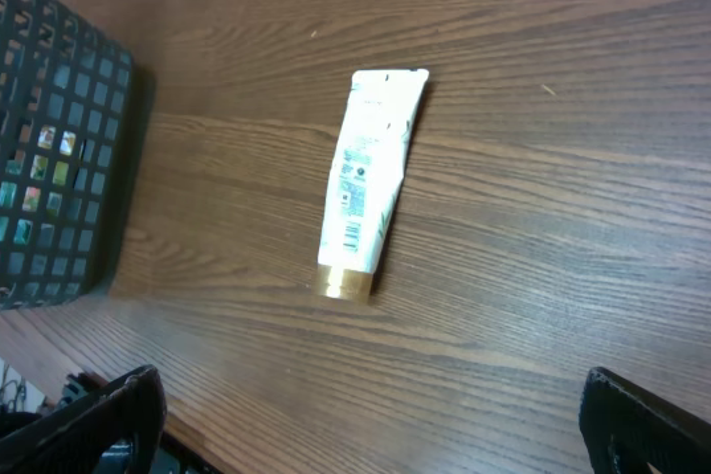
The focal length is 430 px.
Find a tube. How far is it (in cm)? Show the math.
Position in the image: (370, 156)
Edges: (337, 297), (391, 71)
Size in pixels = √((391 - 337)² + (297 - 71)²) = 232 px
Physical size ≈ 20.8 cm
Distance from the camera = focal length × physical size / size in pixels = 430 × 20.8 / 232 = 38.6 cm
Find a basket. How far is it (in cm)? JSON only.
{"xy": [40, 70], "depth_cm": 46.9}
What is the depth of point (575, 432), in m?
0.295
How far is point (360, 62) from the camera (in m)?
0.441
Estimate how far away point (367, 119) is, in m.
0.385
